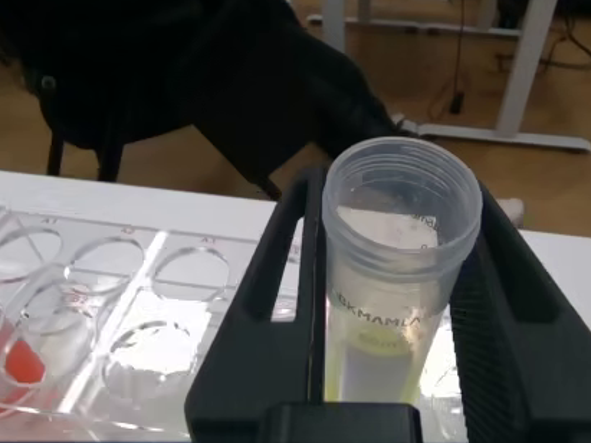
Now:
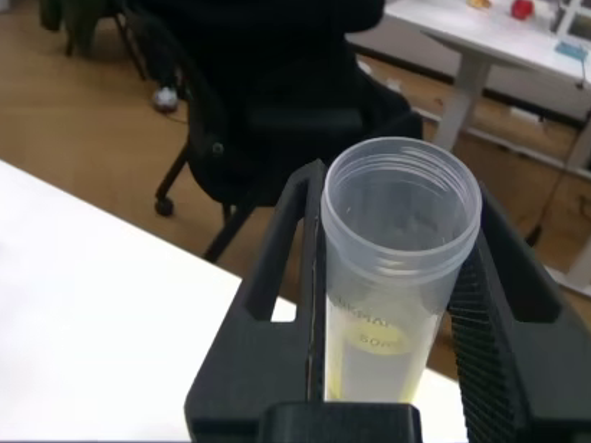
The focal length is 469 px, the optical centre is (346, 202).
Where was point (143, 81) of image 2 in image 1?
[6, 67]
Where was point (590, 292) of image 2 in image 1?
[520, 140]
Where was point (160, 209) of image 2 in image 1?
hidden
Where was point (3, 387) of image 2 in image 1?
out of view
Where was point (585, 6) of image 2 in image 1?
out of view
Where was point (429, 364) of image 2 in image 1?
hidden
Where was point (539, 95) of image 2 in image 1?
out of view
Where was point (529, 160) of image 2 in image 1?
[439, 34]
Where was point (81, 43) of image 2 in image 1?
out of view
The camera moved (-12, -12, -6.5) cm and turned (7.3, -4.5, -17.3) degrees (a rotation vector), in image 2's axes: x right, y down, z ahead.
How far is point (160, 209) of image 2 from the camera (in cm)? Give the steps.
Same point in image 1: hidden, so can't triangulate
Depth by eye ≈ 152.1 cm
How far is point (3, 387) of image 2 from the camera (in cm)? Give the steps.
Same point in image 1: out of view, so can't triangulate
Depth by eye ≈ 31.2 cm
